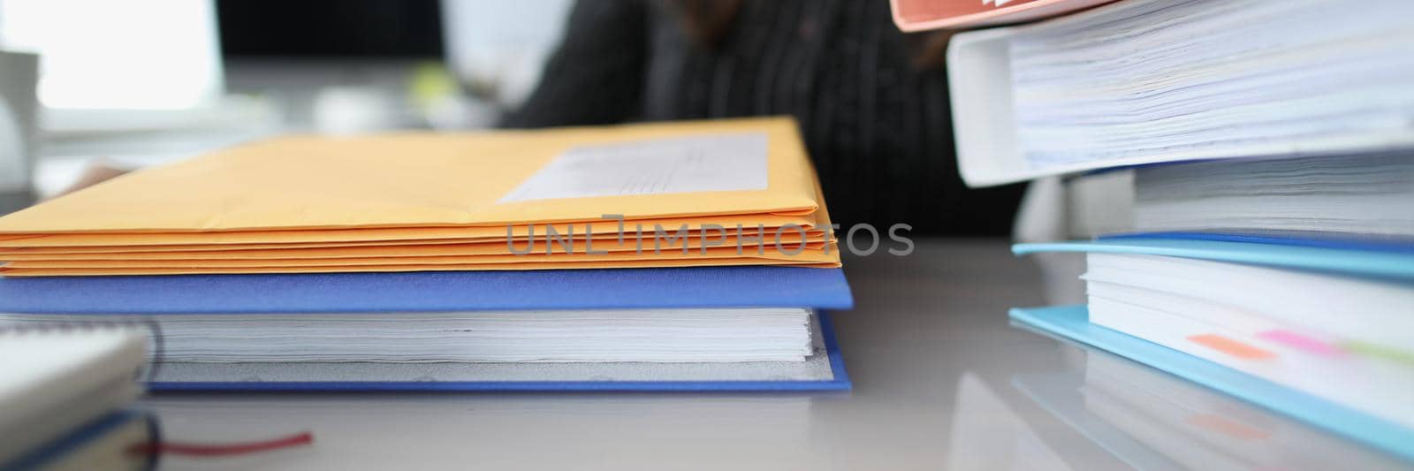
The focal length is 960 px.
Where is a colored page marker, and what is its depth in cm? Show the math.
Pixel: (1230, 346)
Edges: (1188, 337), (1276, 357)
Size in the image = sqrt((1276 - 1188)**2 + (357 - 337)**2) = 90 px
Actual size ~ 2.2 cm
Distance = focal length * actual size / size in the image = 960 * 2.2 / 90 = 23.5 cm
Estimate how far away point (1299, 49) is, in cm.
21.3
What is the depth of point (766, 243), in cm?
23.5
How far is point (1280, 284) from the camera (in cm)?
21.5
